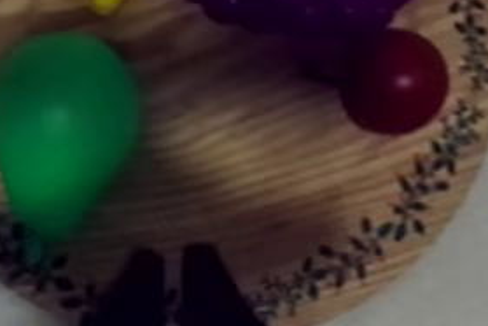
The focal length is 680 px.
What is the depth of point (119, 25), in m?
0.305
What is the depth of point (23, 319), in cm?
28.7
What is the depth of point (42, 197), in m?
0.249
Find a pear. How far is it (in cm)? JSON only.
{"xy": [60, 127], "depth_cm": 24.3}
